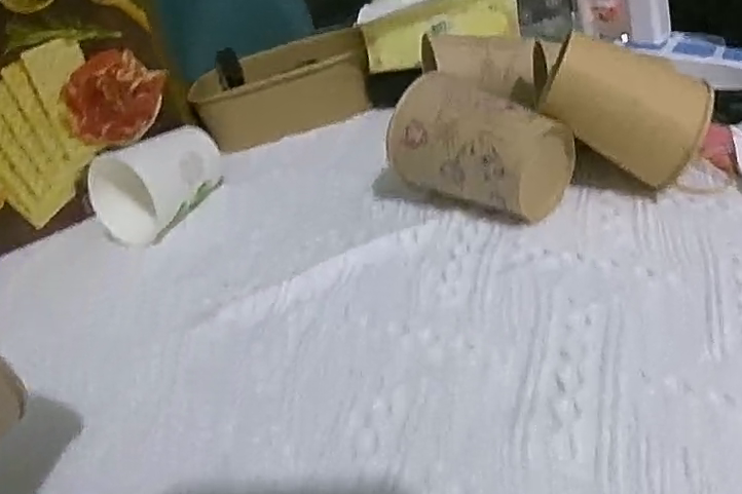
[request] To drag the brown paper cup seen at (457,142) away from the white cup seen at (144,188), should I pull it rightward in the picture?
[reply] yes
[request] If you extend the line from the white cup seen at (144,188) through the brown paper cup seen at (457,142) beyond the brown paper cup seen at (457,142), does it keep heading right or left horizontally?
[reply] right
